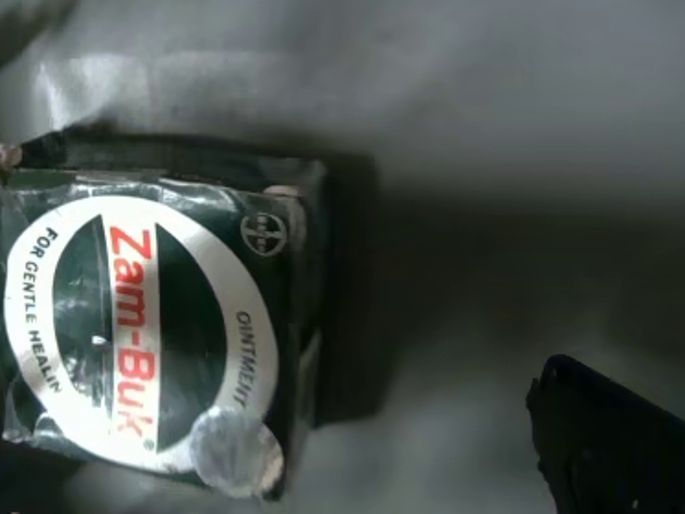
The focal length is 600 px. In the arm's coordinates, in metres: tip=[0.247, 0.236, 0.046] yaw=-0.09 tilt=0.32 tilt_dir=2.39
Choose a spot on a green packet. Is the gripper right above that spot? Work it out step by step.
Green packet: at (157, 239)
Where the gripper would land: (265, 375)
Offset right in the picture ≈ -0.019 m
Offset up in the picture ≈ 0.022 m
Picture right, in the arm's axes = (cos(yaw), sin(yaw)) = (cos(-0.09), sin(-0.09)) = (0.996, -0.090)
Picture up, in the arm's axes = (-sin(yaw), cos(yaw)) = (0.090, 0.996)
Move = offset right * picture right + offset up * picture up = -0.019 * (0.996, -0.090) + 0.022 * (0.090, 0.996) = (-0.017, 0.024) m
Goal = tip + move = (0.247, 0.236) + (-0.017, 0.024) = (0.230, 0.260) m
Distance to move = sqrt((-0.017)^2 + 0.024^2) = 0.029 m
Lined up (within 0.02 m)? 0.029 >= 0.02, so no
